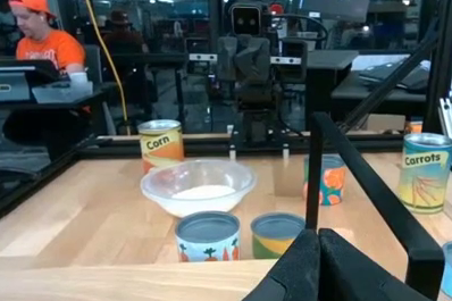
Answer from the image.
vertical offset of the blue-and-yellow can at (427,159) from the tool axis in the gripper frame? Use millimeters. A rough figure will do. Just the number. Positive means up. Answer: -86
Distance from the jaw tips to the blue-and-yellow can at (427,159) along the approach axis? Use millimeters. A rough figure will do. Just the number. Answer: 368
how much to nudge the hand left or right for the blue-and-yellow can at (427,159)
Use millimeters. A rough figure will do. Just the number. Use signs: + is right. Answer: 183
